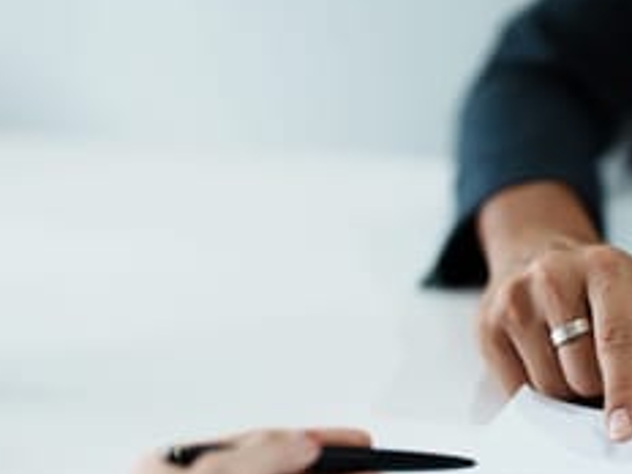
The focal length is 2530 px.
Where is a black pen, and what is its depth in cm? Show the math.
Position in the image: (344, 459)
Endpoints: (164, 453), (475, 464)
Span in the image = √((475 - 164)² + (464 - 453)²) = 311 px
Actual span ≈ 13.2 cm
Distance = focal length × actual span / span in the image = 2530 × 13.2 / 311 = 107.4 cm
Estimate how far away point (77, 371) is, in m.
1.348
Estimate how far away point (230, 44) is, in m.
1.970
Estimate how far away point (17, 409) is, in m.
1.290
